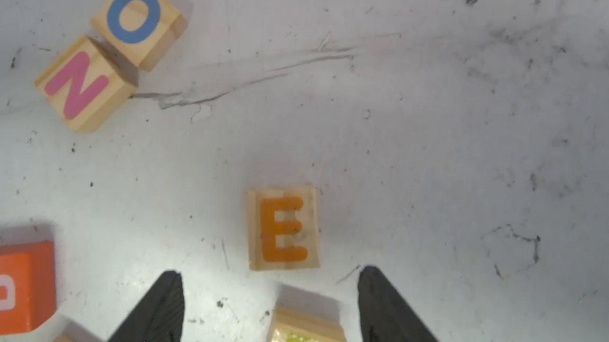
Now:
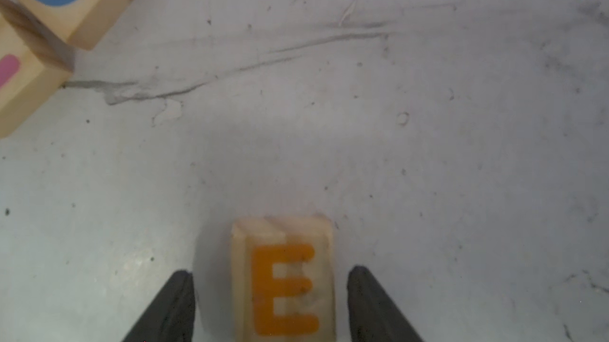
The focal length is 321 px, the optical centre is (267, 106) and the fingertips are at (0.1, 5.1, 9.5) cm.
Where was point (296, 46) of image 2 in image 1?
[289, 65]
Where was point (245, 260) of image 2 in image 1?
[255, 209]
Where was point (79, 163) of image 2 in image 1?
[141, 149]
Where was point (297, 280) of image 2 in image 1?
[291, 223]
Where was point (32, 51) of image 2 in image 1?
[116, 73]
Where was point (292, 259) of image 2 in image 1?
[287, 208]
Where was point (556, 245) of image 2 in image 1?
[484, 205]
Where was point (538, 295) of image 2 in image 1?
[473, 243]
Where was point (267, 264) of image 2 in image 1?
[271, 212]
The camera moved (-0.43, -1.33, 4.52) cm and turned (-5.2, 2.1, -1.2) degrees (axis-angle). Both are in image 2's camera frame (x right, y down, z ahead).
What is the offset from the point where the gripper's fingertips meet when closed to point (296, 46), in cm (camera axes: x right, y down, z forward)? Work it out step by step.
Match in image 1: (289, 65)
Lens distortion: small
With the camera's turn undone = (289, 65) rotated by (5.2, -2.1, 1.2) degrees = (279, 35)
Shift in x = 279 - 296 = -17 px
Pixels from centre = 279 - 267 = 12 px
Depth = (focal length * move right - pixels from centre * move ahead) / shift = (321 * (-0.43) - 12 * 4.52) / (-17) = (-138.03 - 54.24) / (-17) = -192.27 / (-17) = 11.3 cm
Right of the camera = (x - centre x) * depth / focal length = (296 - 267) * 11.3 / 321 = 1.0 cm
Down from the camera = (y - centre y) * depth / focal length = (46 - 106) * 11.3 / 321 = -2.1 cm
From the fingertips = (right, down, depth) - fingertips = (1.0, -2.1, 11.3) - (0.1, 5.1, 9.5) = (0.9, -7.2, 1.8) cm
Would closing now pinch that exact spot? no
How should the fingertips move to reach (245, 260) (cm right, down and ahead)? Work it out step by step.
Match in image 1: (255, 209)
Lens distortion: small
With the camera's turn undone = (255, 209) rotated by (5.2, -2.1, 1.2) degrees = (242, 177)
Shift in y = 177 - 260 = -83 px
Pixels from centre = 177 - 106 = 71 px
Depth = (focal length * move down - pixels from centre * move ahead) / shift = (321 * (-1.33) - 71 * 4.52) / (-83) = (-426.93 - 320.92) / (-83) = -747.85 / (-83) = 9.0 cm
Right of the camera: about -0.6 cm
Down from the camera: about 4.0 cm
From the fingertips = (right, down, depth) - fingertips = (-0.6, 4.0, 9.0) - (0.1, 5.1, 9.5) = (-0.7, -1.1, -0.5) cm
Would closing now pinch that exact spot? maybe
